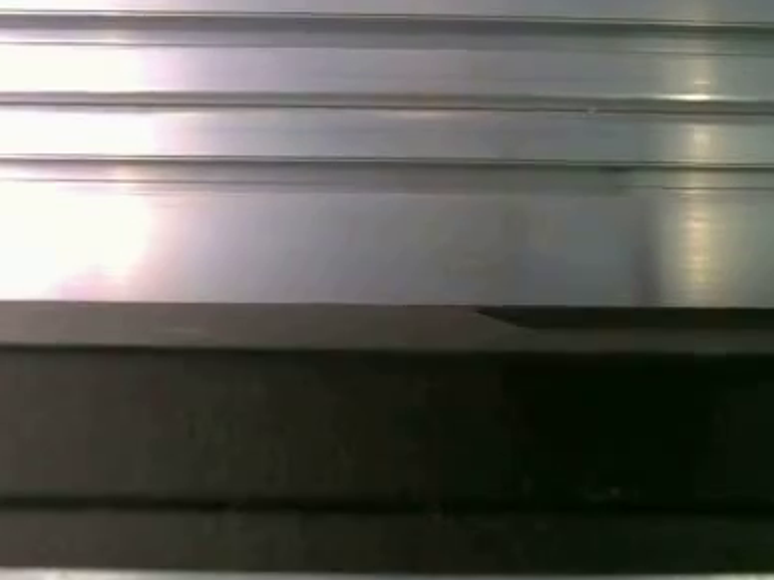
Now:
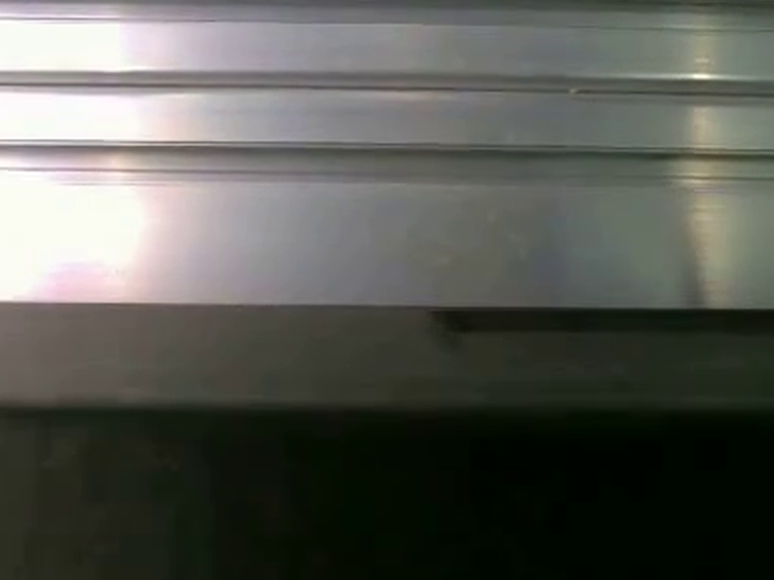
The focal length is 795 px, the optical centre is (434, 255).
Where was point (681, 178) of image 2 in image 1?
[682, 189]
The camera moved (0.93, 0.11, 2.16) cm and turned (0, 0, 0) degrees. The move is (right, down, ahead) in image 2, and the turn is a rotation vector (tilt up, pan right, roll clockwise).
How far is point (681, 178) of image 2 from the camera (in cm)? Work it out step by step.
Same point in image 1: (682, 189)
Lens distortion: small
With the camera's turn undone = (682, 189) rotated by (0, 0, 0) degrees = (682, 189)
Shift in y = 189 - 178 = 11 px
Pixels from centre = 189 - 255 = -66 px
Depth = (focal length * move down - pixels from centre * move ahead) / shift = (795 * 0.11 - (-66) * 2.16) / 11 = (87.45 - (-142.56)) / 11 = 230.01 / 11 = 20.9 cm
